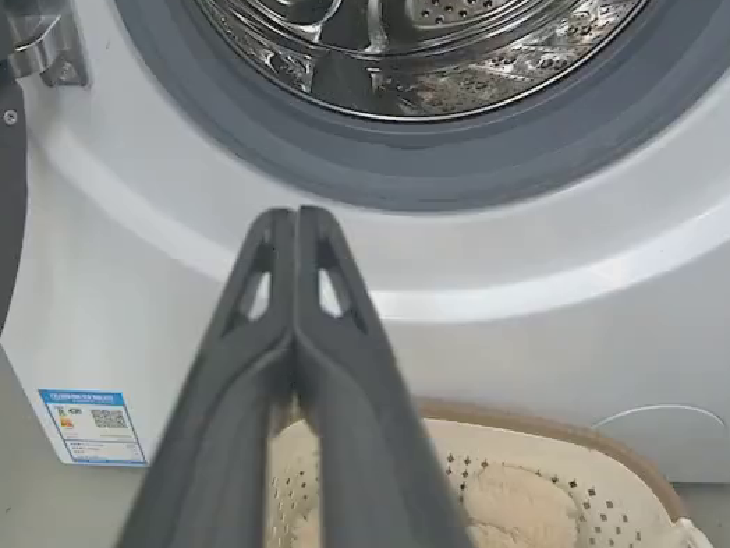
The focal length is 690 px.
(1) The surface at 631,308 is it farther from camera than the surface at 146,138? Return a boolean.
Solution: True
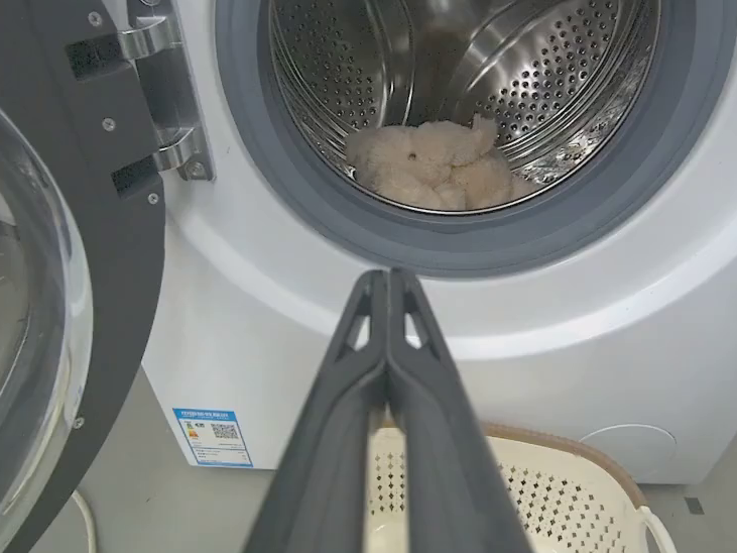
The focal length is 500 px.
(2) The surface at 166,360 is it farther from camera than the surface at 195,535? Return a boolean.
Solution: False
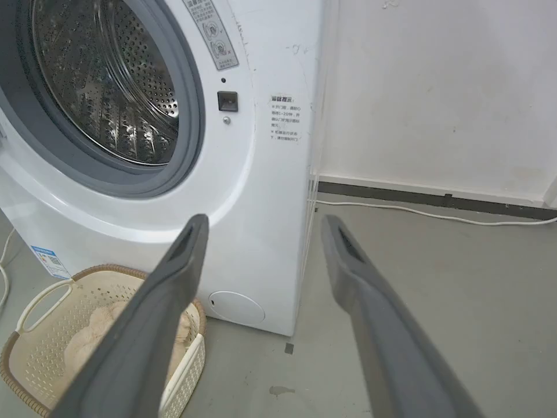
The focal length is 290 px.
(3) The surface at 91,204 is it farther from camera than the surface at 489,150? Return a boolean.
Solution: False
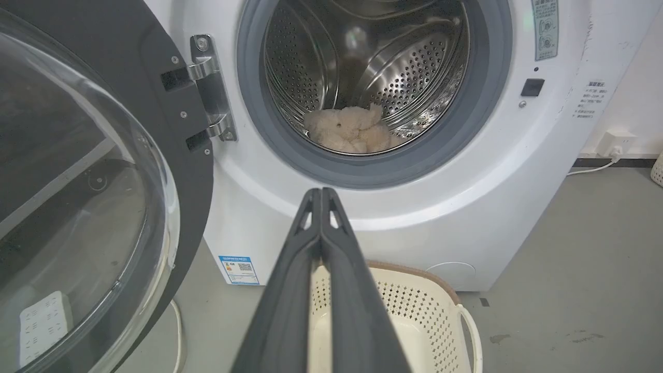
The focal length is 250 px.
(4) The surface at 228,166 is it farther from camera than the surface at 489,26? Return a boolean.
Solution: True
